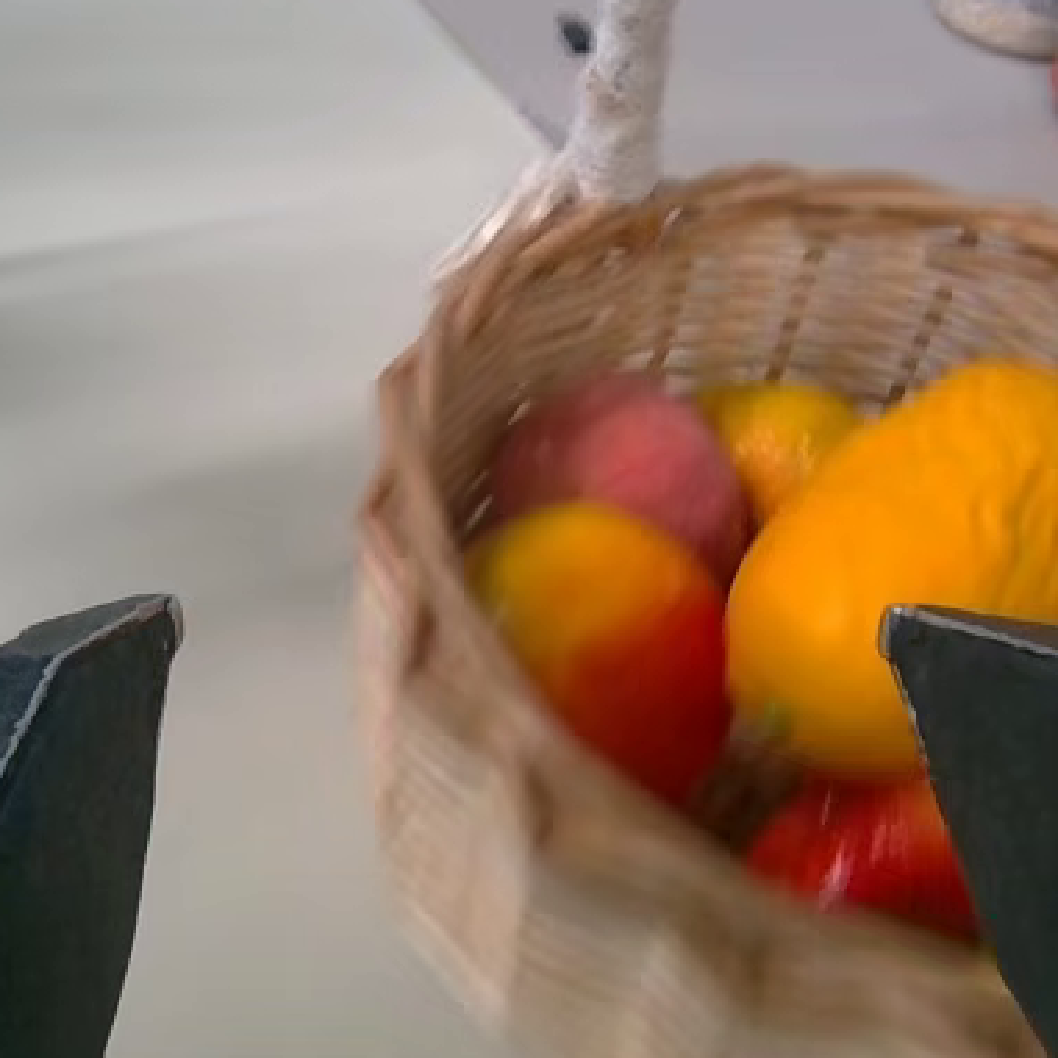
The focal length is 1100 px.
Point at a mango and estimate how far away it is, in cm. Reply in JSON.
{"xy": [609, 612], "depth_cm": 19.9}
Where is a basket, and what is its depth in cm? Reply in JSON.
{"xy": [584, 917], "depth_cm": 15.6}
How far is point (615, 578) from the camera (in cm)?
20.4
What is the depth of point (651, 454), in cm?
24.7
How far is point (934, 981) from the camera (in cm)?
13.0
